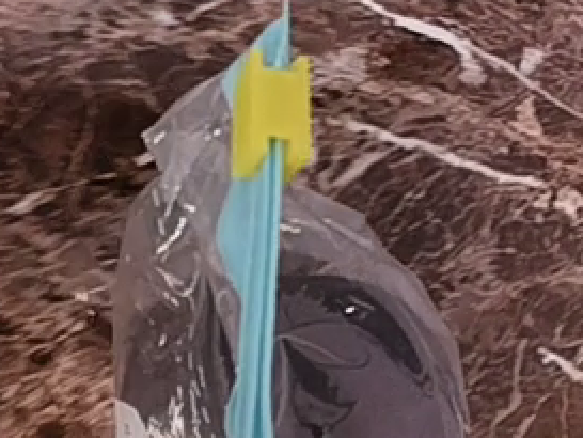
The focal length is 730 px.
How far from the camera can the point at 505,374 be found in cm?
24.6

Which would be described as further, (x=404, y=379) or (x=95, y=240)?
(x=95, y=240)

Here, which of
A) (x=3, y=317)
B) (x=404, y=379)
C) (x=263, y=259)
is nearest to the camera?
(x=263, y=259)

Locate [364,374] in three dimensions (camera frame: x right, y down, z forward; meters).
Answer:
(0.012, 0.026, 0.120)

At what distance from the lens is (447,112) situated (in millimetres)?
247

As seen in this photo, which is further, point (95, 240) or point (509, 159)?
point (509, 159)

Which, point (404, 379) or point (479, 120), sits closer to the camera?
point (404, 379)

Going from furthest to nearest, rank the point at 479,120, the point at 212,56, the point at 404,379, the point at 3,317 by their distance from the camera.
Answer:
the point at 479,120, the point at 212,56, the point at 3,317, the point at 404,379

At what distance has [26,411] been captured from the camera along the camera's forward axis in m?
0.192

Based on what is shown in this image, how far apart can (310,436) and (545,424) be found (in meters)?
0.170

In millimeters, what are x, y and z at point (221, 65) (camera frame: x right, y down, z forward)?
(-22, -47, 220)

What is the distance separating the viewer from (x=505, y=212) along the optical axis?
0.826 ft

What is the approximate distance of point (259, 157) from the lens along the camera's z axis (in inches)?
3.38

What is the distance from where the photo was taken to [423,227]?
0.239 metres

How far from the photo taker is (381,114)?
0.780 feet

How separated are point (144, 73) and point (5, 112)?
0.141 feet

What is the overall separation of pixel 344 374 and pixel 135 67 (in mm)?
129

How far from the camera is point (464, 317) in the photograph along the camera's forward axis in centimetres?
24.2

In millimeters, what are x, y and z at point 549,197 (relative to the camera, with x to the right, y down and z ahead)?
(95, -6, 259)

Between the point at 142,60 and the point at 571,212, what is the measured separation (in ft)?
0.540

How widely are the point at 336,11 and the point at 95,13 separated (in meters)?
0.080

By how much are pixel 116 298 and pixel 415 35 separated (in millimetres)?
133

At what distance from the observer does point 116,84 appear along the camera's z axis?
209 millimetres
